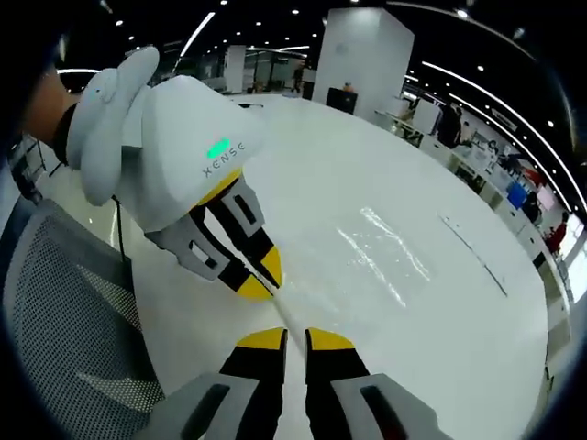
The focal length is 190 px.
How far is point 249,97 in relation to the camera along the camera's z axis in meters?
1.152

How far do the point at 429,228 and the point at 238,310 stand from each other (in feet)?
1.270

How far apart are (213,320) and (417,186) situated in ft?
1.885

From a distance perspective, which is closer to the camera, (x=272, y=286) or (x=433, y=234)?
(x=272, y=286)

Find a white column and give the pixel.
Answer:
(367,56)

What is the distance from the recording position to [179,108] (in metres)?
0.059

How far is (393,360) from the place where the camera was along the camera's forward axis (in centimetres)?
16.2

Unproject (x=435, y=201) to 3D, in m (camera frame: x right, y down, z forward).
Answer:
(0.392, -0.096, 0.429)

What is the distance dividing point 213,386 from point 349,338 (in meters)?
0.168

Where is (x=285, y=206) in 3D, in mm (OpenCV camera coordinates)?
(-13, -47, 311)

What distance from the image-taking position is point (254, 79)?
4270 mm

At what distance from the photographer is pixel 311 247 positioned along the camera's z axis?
261 millimetres

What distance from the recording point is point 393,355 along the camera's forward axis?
16.7 centimetres

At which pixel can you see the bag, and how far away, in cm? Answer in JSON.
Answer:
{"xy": [385, 256], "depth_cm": 26.8}

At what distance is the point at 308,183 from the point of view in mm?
369

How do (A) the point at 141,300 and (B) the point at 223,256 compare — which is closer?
(B) the point at 223,256

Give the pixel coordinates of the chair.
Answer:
(64, 330)

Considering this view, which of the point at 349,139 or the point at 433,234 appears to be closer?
the point at 433,234

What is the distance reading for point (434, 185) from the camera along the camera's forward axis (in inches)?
19.97

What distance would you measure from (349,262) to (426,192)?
39.3 cm
